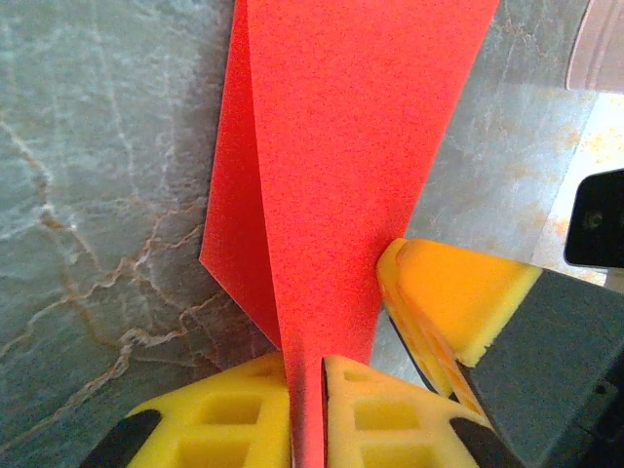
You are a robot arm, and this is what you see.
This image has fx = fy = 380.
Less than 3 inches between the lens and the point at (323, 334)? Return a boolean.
false
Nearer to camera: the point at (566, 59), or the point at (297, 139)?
The point at (297, 139) is closer.
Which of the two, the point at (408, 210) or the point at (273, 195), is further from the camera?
Looks like the point at (408, 210).
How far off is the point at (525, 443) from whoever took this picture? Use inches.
3.9 inches or so.
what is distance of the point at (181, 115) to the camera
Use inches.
It's roughly 2.5 inches from the lens.
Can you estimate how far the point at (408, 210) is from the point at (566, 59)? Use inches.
They're about 10.1 inches apart.
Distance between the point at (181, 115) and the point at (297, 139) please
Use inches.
I get 1.1 inches.
